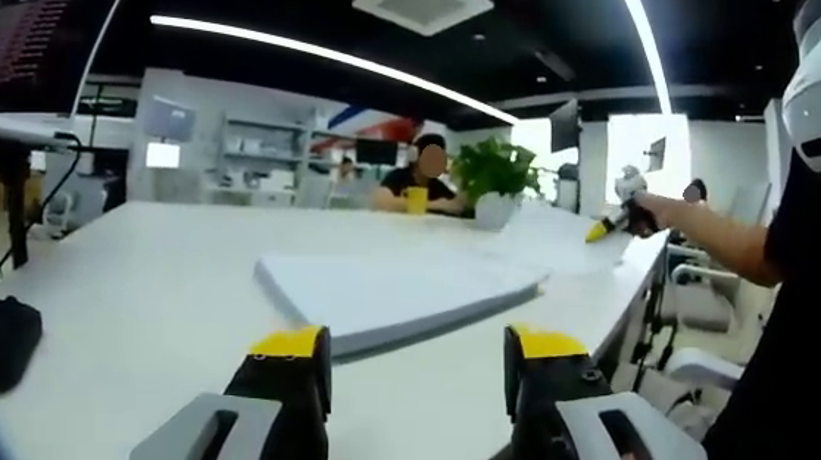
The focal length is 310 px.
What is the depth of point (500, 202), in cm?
98.7
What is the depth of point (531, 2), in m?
2.537
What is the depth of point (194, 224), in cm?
60.1
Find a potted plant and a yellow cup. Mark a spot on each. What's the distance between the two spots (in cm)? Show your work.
Potted plant: pixel (495, 171), depth ≈ 96.7 cm
Yellow cup: pixel (417, 196), depth ≈ 141.2 cm
Offset across the image ≈ 25.5 cm
Depth offset = 141.2 - 96.7 = 44.5 cm
Distance = √(offset across the image² + depth offset²) = √(25.5² + 44.5²) = 51.3 cm
